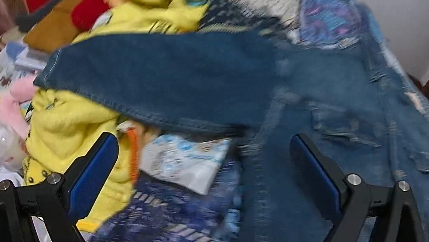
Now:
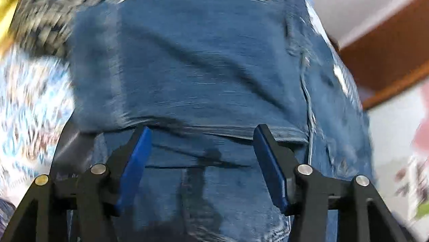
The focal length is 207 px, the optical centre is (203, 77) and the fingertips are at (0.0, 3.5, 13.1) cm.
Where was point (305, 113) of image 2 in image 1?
[386, 127]
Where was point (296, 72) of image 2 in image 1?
[376, 94]
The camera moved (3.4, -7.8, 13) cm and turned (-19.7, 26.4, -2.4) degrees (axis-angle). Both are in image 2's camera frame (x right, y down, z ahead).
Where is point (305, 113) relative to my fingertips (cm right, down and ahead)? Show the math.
In image 1: (386, 127)
Lens distortion: too large to triangulate
Estimated depth ≈ 26.0 cm
Right of the camera ≈ 14.1 cm
Down from the camera ≈ 4.9 cm
From the fingertips = (right, down, depth) - fingertips = (14.1, 4.9, 26.0) - (0.0, 3.5, 13.1) = (14.1, 1.4, 12.9) cm
Would the fingertips close on that exact spot? no
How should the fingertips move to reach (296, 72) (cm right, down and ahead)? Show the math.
In image 1: (376, 94)
Lens distortion: too large to triangulate
Estimated depth ≈ 29.8 cm
Right of the camera ≈ 14.4 cm
Down from the camera ≈ -0.8 cm
From the fingertips = (right, down, depth) - fingertips = (14.4, -0.8, 29.8) - (0.0, 3.5, 13.1) = (14.4, -4.3, 16.7) cm
Would the fingertips close on that exact spot? no
